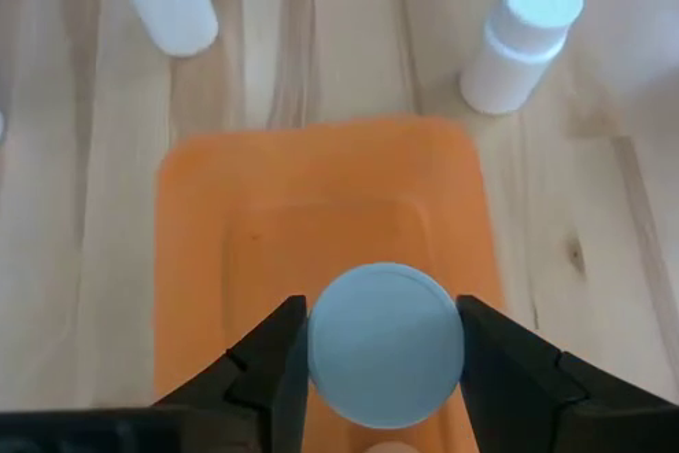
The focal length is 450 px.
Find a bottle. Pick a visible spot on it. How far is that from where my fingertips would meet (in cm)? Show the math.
Where the fingertips would meet: pixel (391, 324), depth: about 10.9 cm
Bottle: pixel (530, 22), depth: about 19.2 cm
Forward = object depth - fingertip depth = 19.2 - 10.9 = 8.3 cm
Right of the fingertips: about 6.9 cm
Down from the fingertips: about -11.6 cm
Straight-line distance = sqrt(forward^2 + right^2 + down^2) = sqrt(8.3^2 + 6.9^2 + (-11.6)^2) = 15.8 cm
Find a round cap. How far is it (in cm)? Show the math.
Position in the image: (386, 334)
Edge pixels: (386, 264), (386, 427)
Span in pixels = 427 - 264 = 163 px
True span: about 3.6 cm
Depth = focal length * true span / span in pixels = 450 * 3.6 / 163 = 9.9 cm
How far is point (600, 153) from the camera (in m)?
0.25
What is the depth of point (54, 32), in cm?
26.7
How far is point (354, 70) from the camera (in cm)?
26.4
